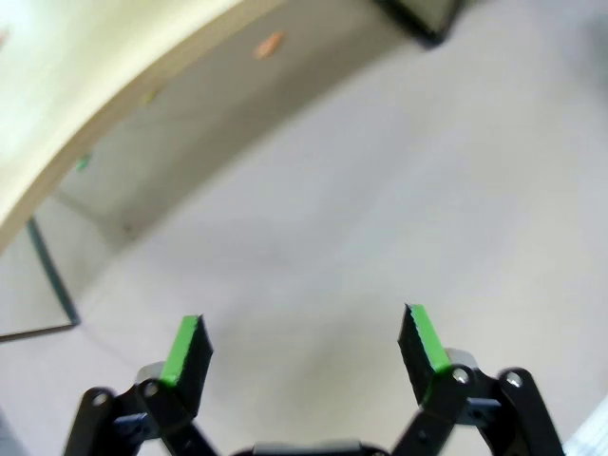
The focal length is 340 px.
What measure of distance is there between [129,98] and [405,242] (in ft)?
0.692

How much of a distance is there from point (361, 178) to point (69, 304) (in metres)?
0.288

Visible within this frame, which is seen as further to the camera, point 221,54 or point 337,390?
point 221,54

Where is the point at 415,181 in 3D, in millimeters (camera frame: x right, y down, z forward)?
(88, -40, 258)

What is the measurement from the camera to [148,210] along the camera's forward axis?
0.271 meters

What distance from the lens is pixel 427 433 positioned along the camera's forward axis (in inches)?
2.88

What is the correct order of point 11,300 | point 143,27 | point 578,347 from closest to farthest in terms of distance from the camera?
point 143,27
point 578,347
point 11,300

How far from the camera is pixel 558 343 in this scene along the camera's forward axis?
0.240 m

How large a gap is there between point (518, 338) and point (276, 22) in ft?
1.157

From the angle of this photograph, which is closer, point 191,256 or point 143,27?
point 143,27

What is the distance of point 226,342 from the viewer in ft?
0.849

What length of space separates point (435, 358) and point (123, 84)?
0.148m

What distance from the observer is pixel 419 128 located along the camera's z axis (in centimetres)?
26.1

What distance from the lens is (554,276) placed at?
9.64 inches

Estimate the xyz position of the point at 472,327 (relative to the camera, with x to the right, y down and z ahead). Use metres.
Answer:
(0.136, 0.076, 0.248)

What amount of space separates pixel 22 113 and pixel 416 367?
0.655 ft

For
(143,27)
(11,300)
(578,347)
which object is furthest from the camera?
(11,300)

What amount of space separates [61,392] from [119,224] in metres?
0.192

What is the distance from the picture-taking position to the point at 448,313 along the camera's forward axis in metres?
0.250

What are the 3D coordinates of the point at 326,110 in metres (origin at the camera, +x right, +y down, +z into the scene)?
(0.018, -0.099, 0.267)

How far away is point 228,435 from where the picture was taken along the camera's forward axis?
0.252 meters

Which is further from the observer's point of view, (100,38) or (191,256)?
(191,256)

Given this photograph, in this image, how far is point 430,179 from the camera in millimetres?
258
